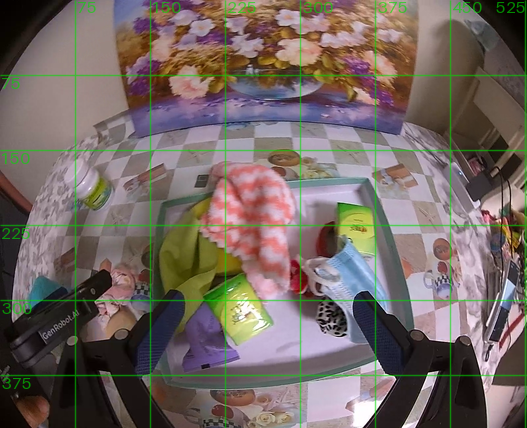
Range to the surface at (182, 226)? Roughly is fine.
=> 23cm
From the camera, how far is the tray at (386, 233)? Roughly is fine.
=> 23cm
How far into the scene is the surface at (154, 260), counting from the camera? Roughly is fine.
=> 21cm
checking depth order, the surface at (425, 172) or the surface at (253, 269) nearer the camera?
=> the surface at (253, 269)
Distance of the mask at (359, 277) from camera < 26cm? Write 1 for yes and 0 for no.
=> 1
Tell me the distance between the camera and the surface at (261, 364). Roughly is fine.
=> 19cm
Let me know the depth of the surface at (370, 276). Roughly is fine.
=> 17cm
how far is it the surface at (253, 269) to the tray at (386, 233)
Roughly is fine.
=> 18cm
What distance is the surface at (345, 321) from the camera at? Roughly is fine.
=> 17cm
